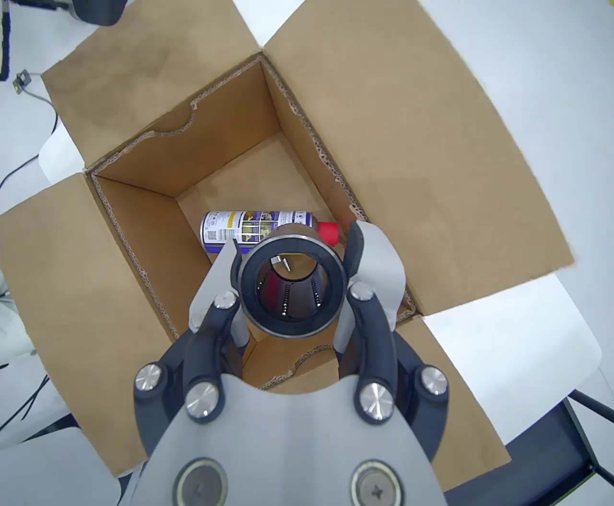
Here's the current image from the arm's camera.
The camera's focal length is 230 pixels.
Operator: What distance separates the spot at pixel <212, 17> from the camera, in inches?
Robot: It's about 8.3 in away.
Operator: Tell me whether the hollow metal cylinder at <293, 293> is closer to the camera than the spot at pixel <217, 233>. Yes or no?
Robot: yes
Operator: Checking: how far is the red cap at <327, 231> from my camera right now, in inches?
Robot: It's roughly 12.7 in from the lens.
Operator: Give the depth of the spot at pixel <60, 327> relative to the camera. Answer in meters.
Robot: I'd estimate 0.213 m.
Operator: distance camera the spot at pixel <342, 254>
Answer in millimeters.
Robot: The depth is 365 mm.
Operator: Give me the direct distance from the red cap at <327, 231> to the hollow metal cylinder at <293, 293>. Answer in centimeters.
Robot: Around 20.2 cm, point to point.
